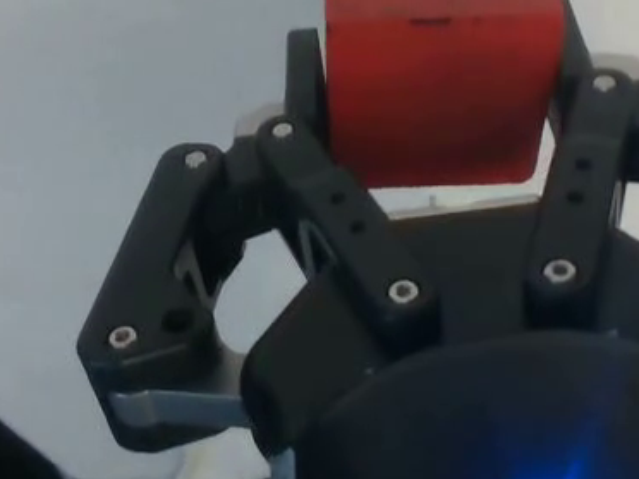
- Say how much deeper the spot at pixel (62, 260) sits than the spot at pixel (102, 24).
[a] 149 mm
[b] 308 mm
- [a] 149 mm
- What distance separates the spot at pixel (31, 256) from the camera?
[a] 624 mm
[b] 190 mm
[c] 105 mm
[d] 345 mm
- [a] 624 mm
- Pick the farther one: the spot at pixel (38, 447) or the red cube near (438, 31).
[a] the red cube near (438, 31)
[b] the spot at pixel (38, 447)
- [b] the spot at pixel (38, 447)
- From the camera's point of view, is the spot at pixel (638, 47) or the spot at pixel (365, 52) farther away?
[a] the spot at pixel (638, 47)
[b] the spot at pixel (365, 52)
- [a] the spot at pixel (638, 47)
